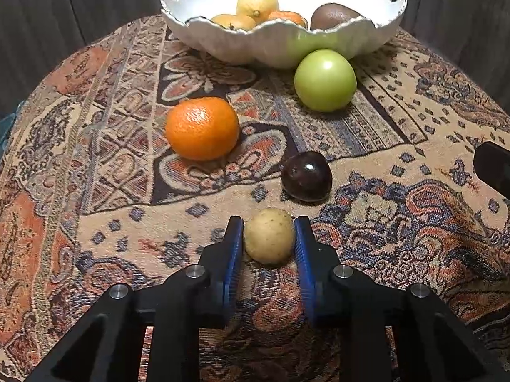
Prompt: If you widened the canvas to add room next to the green apple on the side away from the orange located at (203, 126), which edge would you extend, left or right? Format: JSON
Response: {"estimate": "right"}

Prompt: With the camera held level facing south, which way from centre lies the patterned cloth located at (92, 203), east or west? Format: JSON
Response: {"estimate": "east"}

Prompt: By the rule that equal-sized things look smaller with distance, which of two equal-sized objects at these positions would seem smallest, the small speckled yellow fruit located at (270, 229) or the green apple? Format: JSON
Response: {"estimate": "the green apple"}

Prompt: Which way should the wrist camera pan, right or left, to bring the patterned cloth located at (92, 203) to the middle of the image? Format: JSON
Response: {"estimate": "left"}

Prompt: Turn this photo 90° to the right: does the green apple end up above or below the orange located at (203, 126)? Format: JSON
Response: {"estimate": "below"}

